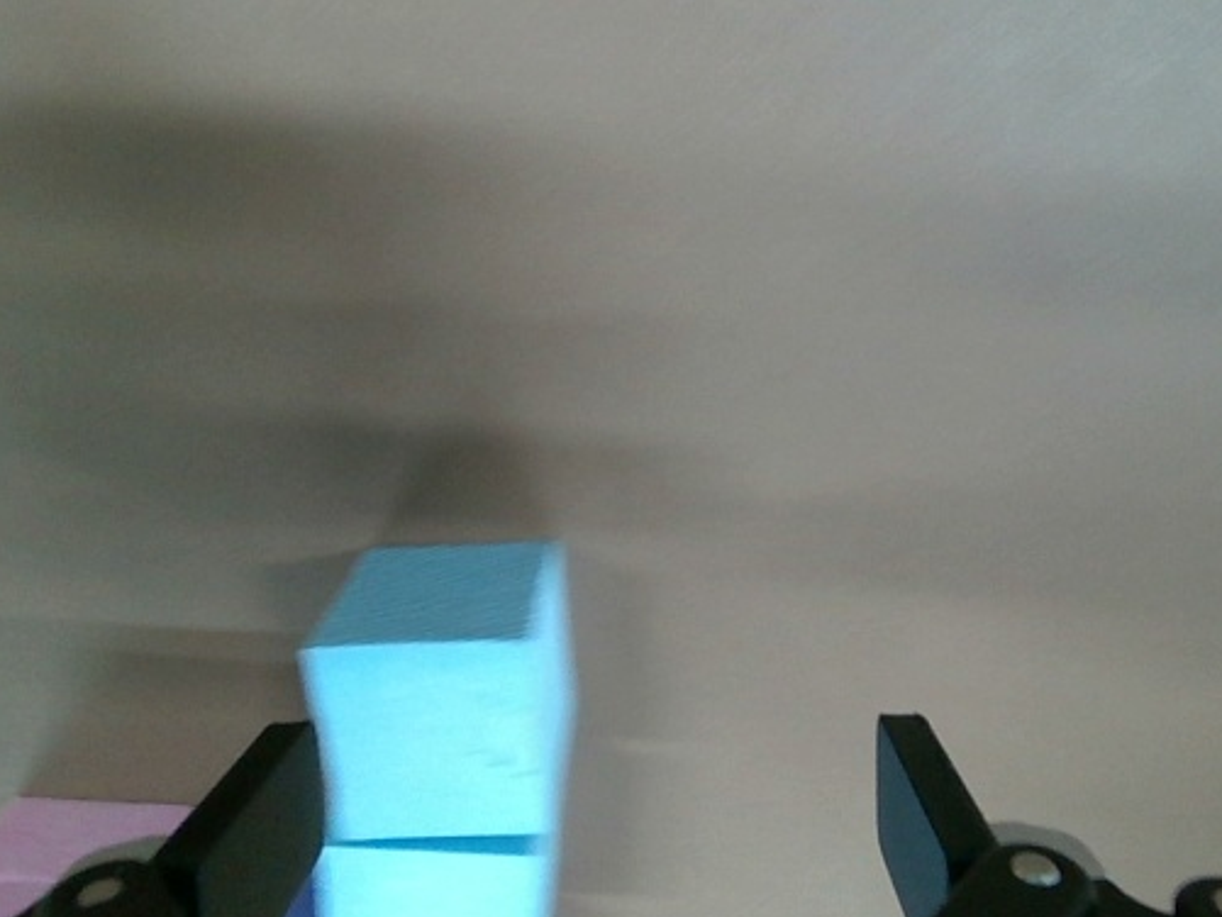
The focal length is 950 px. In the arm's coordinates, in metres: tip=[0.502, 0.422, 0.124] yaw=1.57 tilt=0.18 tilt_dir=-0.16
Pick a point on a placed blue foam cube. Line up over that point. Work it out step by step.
Placed blue foam cube: at (440, 693)
Spot straight below the gripper: (633, 466)
Offset right in the image ≈ -0.048 m
Offset up in the image ≈ -0.040 m
Image right, in the arm's axes = (cos(yaw), sin(yaw)) = (cos(1.57), sin(1.57)) = (0.001, 1.000)
Image up, in the arm's axes = (-sin(yaw), cos(yaw)) = (-1.000, 0.001)
Move = offset right × image right + offset up × image up = -0.048 × (0.001, 1.000) + (-0.040) × (-1.000, 0.001) = (0.040, -0.048) m
Target = tip + move = (0.502, 0.422) + (0.040, -0.048) = (0.542, 0.374) m
Distance to move = √(0.040² + (-0.048)²) = 0.062 m
Lined up already (within 0.02 m)? 0.062 ≥ 0.02, so no
